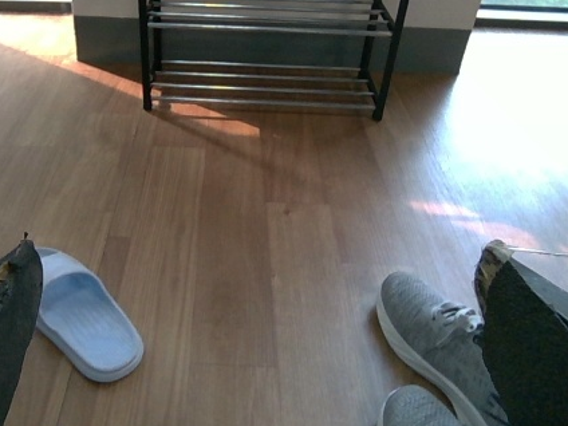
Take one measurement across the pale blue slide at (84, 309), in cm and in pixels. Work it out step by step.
Physical size ≈ 8.7 cm
Endpoints: (53, 340), (106, 289)
Size in pixels = √((106 - 53)² + (340 - 289)²) = 74 px
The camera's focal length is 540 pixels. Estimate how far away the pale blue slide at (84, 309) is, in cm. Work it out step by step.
Depth = focal length × physical size / size in pixels = 540 × 8.7 / 74 = 63.5 cm
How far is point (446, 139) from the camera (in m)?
1.070
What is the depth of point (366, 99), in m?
1.220
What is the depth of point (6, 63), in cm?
135.1
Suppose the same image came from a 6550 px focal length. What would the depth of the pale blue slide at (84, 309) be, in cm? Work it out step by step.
Depth = focal length × physical size / size in pixels = 6550 × 8.7 / 74 = 770.1 cm
